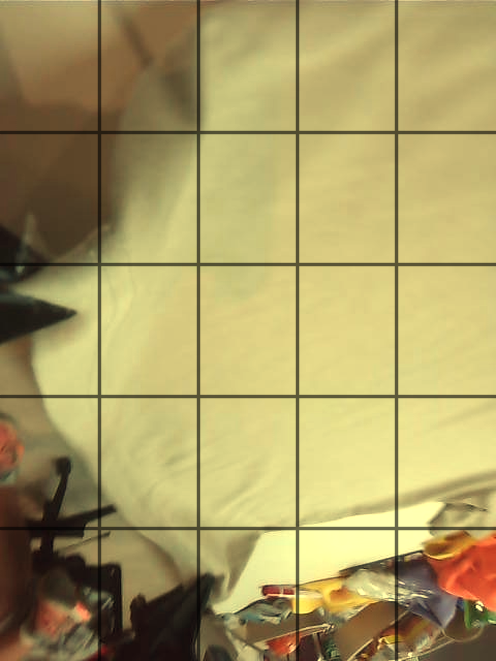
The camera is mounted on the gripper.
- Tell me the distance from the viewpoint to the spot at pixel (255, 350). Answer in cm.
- approx. 26.5 centimeters
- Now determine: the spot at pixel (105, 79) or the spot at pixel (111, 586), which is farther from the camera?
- the spot at pixel (111, 586)
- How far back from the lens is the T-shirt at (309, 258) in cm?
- approx. 21.7 centimeters
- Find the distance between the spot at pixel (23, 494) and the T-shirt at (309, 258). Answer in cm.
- approx. 195.1 centimeters
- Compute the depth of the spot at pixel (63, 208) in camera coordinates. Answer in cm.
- approx. 17.2 centimeters
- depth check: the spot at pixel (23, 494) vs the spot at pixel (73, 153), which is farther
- the spot at pixel (23, 494)
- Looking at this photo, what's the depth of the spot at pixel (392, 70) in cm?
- approx. 15.8 centimeters
